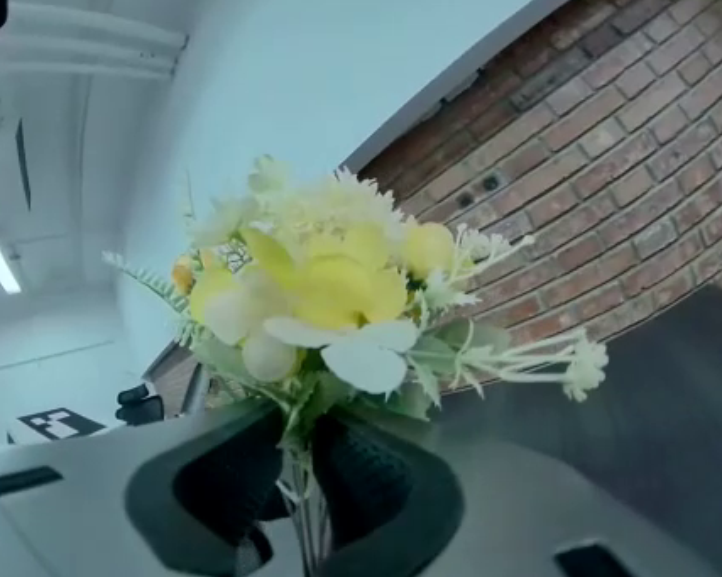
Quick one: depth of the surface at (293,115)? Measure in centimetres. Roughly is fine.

It's 64 centimetres away.

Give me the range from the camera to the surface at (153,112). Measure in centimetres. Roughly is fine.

Looks like 113 centimetres.

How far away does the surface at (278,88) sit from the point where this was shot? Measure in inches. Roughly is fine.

It's about 25 inches away.

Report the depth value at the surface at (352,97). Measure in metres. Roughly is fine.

I'd say 0.55 metres.

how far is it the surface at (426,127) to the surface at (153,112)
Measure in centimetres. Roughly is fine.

Around 181 centimetres.

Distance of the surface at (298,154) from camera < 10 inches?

no

